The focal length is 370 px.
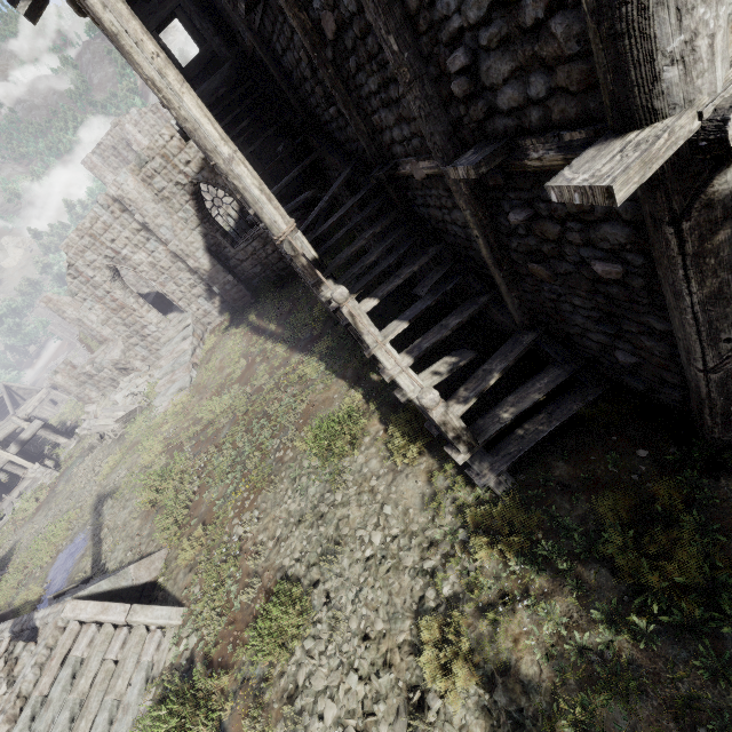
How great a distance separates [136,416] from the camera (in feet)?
63.9

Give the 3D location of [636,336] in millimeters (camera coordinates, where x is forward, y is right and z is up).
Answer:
(3977, 2939, 317)

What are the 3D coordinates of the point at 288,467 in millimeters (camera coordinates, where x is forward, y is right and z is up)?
(8688, -1833, -2403)

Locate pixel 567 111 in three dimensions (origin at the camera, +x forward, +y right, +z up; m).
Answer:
(2.73, 1.50, 1.90)

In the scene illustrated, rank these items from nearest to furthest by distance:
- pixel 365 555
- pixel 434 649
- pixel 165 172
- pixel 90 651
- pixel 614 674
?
pixel 614 674 → pixel 434 649 → pixel 365 555 → pixel 90 651 → pixel 165 172

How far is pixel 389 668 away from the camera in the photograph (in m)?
4.68

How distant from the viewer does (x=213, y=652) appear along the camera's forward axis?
643 cm

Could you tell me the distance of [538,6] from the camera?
241 cm

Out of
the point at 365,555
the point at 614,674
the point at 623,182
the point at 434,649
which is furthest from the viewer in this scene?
the point at 365,555

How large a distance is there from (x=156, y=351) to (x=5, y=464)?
11.1 m

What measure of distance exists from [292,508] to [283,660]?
8.54 ft

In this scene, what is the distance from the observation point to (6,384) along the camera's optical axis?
141 feet

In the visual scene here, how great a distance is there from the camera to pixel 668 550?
3.74m

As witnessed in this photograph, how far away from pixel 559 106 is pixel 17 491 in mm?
32843

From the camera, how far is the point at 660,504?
154 inches

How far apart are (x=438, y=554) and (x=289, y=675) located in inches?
112

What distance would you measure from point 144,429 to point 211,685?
1389 cm

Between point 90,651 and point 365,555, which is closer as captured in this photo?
point 365,555

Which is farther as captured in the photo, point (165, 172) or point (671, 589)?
point (165, 172)

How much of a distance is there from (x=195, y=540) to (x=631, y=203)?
32.9ft

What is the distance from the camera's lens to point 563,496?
4750 mm

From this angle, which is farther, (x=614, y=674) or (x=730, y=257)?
(x=614, y=674)

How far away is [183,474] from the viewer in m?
11.8
